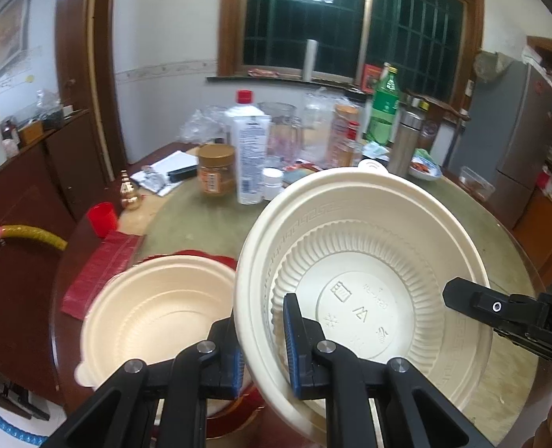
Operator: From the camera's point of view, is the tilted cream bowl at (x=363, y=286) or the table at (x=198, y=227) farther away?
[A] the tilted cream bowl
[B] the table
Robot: [B]
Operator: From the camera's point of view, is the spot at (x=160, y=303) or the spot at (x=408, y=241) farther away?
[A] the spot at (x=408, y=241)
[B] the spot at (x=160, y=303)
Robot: [B]
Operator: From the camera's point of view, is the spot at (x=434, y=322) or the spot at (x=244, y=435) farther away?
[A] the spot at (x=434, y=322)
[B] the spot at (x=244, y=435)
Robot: [B]
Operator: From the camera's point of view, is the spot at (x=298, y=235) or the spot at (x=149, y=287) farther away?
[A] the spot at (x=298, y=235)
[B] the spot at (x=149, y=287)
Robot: [B]
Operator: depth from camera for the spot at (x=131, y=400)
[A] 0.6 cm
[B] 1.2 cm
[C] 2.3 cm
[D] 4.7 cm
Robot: [D]
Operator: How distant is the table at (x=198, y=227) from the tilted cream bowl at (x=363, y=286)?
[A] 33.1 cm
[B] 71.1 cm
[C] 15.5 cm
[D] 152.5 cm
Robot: [A]
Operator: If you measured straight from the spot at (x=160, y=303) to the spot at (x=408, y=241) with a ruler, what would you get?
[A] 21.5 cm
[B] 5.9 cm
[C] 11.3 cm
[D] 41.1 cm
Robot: [A]
